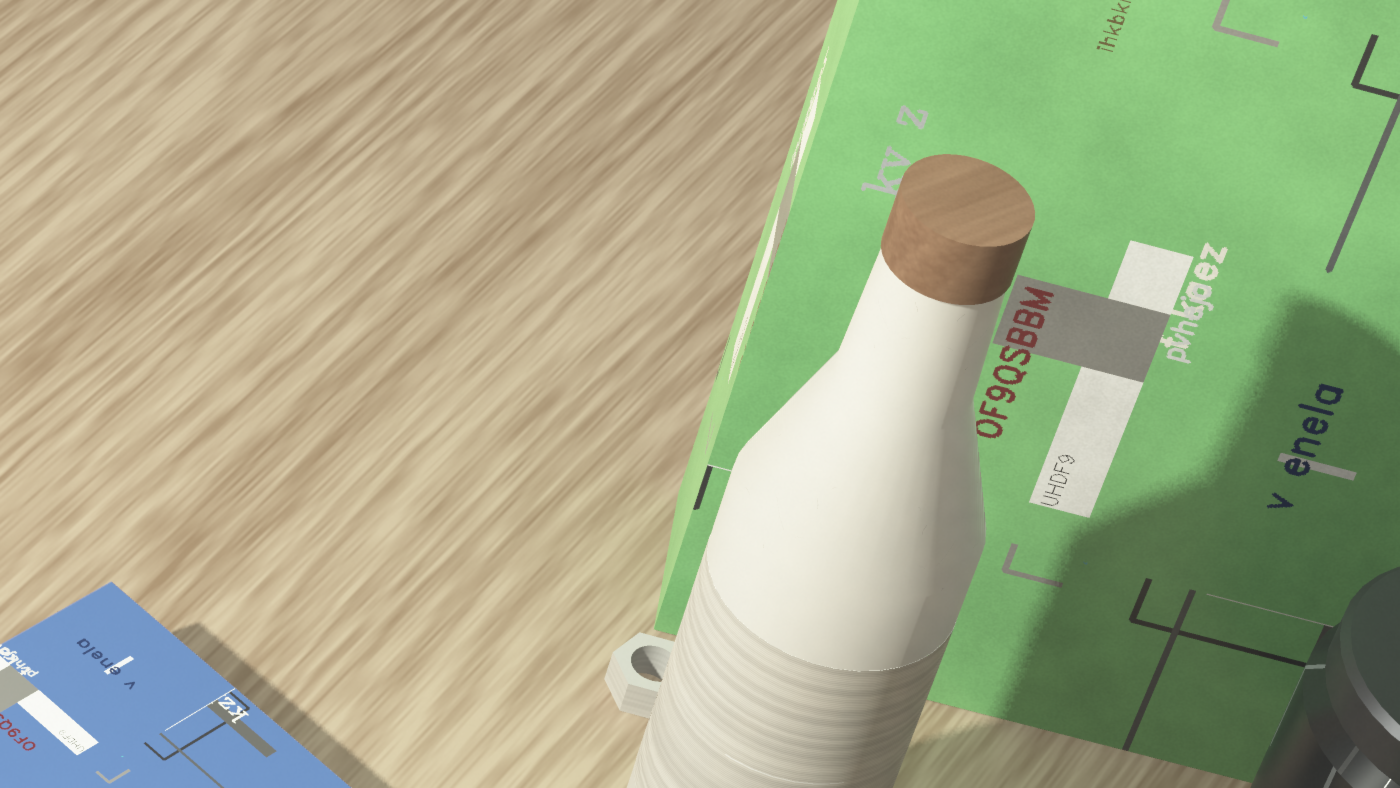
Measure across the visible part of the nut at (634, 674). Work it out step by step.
Physical size ≈ 2.1 cm
Opposite edges: (623, 710), (647, 634)
Apparent size = √((647 - 623)² + (710 - 634)²) = 80 px
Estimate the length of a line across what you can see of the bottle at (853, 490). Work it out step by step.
Physical size ≈ 5.9 cm
Opposite edges: (740, 452), (985, 535)
Apparent size = √((985 - 740)² + (535 - 452)²) = 259 px
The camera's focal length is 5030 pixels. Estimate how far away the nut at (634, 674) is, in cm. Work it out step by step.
Depth = focal length × physical size / apparent size = 5030 × 2.1 / 80 = 132.0 cm
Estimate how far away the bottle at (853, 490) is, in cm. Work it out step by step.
Depth = focal length × physical size / apparent size = 5030 × 5.9 / 259 = 114.6 cm
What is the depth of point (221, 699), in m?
1.205
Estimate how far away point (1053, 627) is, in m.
1.281
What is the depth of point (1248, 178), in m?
1.181
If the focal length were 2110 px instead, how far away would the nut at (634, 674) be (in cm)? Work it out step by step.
Depth = focal length × physical size / apparent size = 2110 × 2.1 / 80 = 55.4 cm
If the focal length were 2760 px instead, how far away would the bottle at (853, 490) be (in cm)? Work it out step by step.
Depth = focal length × physical size / apparent size = 2760 × 5.9 / 259 = 62.9 cm
